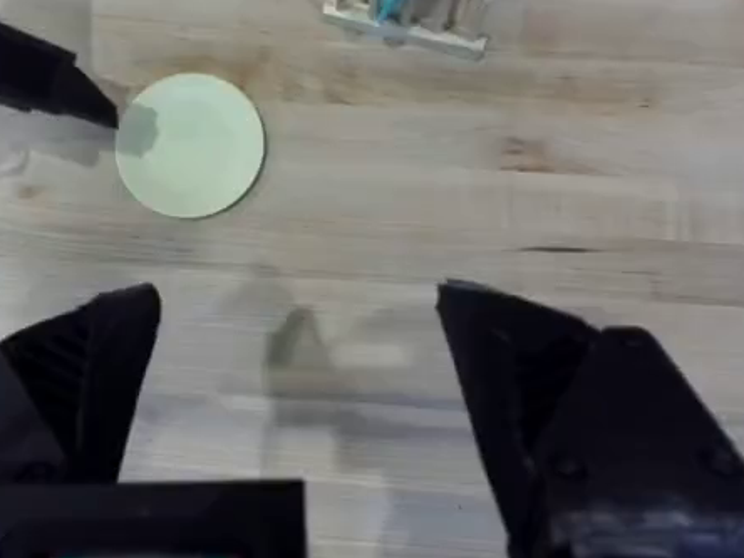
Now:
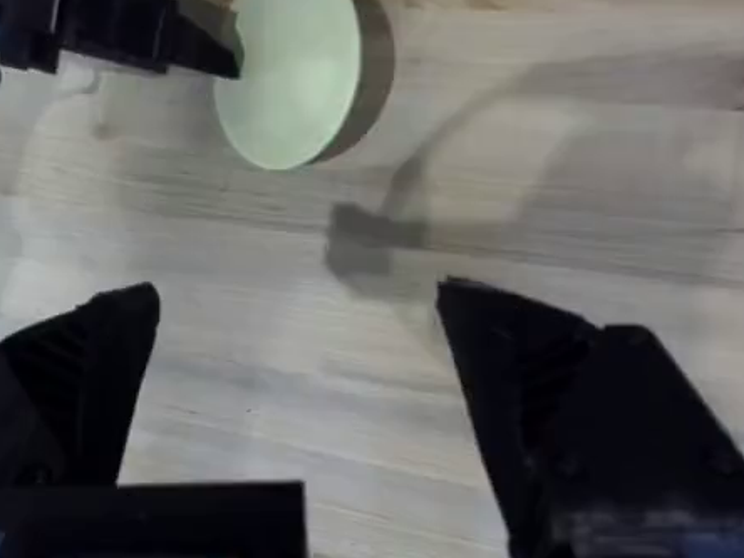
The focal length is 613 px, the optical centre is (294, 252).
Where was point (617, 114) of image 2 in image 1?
[431, 173]
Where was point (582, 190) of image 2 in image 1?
[414, 226]
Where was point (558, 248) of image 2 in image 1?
[403, 269]
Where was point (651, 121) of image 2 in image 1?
[453, 177]
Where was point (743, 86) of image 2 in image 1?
[505, 155]
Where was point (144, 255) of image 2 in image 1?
[60, 298]
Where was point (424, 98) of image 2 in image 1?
[299, 163]
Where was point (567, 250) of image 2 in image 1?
[409, 270]
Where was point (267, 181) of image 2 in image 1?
[175, 229]
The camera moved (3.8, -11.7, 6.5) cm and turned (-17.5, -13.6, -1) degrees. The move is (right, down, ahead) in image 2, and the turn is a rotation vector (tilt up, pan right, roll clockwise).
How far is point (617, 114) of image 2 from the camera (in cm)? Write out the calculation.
In image 1: (431, 173)
Lens distortion: small
With the camera's turn undone = (431, 173) rotated by (17.5, 13.6, 1) degrees = (623, -46)
Shift in y = -46 - 114 = -160 px
Pixels from centre = -46 - 252 = -298 px
Depth = (focal length * move down - pixels from centre * move ahead) / shift = (613 * (-11.7) - (-298) * 6.5) / (-160) = (-7172.1 - (-1937)) / (-160) = -5235.1 / (-160) = 32.7 cm
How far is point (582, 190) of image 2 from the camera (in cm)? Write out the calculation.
In image 1: (414, 226)
Lens distortion: small
With the camera's turn undone = (414, 226) rotated by (17.5, 13.6, 1) degrees = (593, 22)
Shift in y = 22 - 190 = -168 px
Pixels from centre = 22 - 252 = -230 px
Depth = (focal length * move down - pixels from centre * move ahead) / shift = (613 * (-11.7) - (-230) * 6.5) / (-168) = (-7172.1 - (-1495)) / (-168) = -5677.1 / (-168) = 33.8 cm
